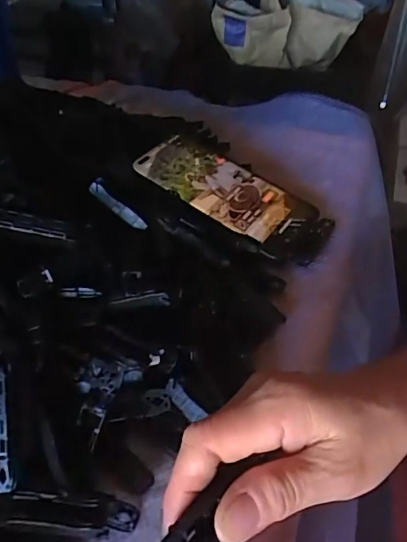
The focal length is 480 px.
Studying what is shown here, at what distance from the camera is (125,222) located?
13.97 inches

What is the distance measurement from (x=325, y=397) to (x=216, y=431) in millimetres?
49

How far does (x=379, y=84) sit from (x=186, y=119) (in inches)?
29.38

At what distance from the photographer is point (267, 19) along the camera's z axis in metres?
1.057

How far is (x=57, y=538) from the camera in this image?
0.822 feet

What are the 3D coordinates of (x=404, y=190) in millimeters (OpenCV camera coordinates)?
(355, -142, 826)

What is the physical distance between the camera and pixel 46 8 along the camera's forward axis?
800 mm

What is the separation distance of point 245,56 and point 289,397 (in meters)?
1.100

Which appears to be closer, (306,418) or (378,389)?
(306,418)

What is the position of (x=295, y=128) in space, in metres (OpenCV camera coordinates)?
(0.103, -0.160, 0.524)

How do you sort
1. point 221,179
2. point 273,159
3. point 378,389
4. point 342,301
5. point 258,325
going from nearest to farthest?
point 378,389, point 258,325, point 342,301, point 221,179, point 273,159

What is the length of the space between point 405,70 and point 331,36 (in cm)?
23.6

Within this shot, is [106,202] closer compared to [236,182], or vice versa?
[106,202]

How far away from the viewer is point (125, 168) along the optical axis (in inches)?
16.19

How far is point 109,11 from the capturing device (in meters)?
0.868

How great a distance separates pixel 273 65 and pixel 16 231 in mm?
1024

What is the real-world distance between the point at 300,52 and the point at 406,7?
26.6 centimetres

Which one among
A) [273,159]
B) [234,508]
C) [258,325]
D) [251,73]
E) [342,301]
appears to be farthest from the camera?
[251,73]

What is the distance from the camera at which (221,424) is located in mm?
200

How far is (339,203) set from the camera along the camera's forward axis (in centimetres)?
44.6

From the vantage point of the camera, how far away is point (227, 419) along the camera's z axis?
0.659 feet

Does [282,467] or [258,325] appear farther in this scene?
[258,325]

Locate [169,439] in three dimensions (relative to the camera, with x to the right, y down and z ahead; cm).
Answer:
(-2.0, 10.0, 29.1)
